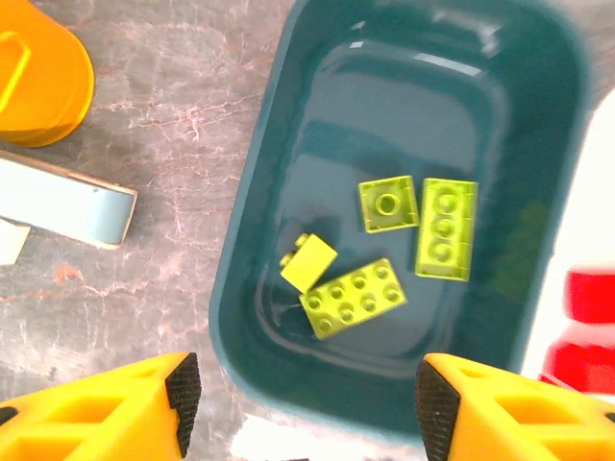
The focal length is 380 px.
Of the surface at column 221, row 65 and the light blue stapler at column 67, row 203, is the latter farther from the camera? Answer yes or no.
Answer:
no
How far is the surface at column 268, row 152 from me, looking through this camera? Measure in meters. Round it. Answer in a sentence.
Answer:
Looking through the camera, the surface at column 268, row 152 is about 0.22 meters away.
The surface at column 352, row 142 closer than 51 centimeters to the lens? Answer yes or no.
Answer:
yes
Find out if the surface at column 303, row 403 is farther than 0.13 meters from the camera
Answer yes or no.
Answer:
yes
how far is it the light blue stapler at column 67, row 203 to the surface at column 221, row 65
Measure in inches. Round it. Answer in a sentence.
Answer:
The estimated distance from the surface at column 221, row 65 to the light blue stapler at column 67, row 203 is 5 inches.
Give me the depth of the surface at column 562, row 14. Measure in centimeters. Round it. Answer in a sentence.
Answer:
The depth of the surface at column 562, row 14 is 19 centimeters.
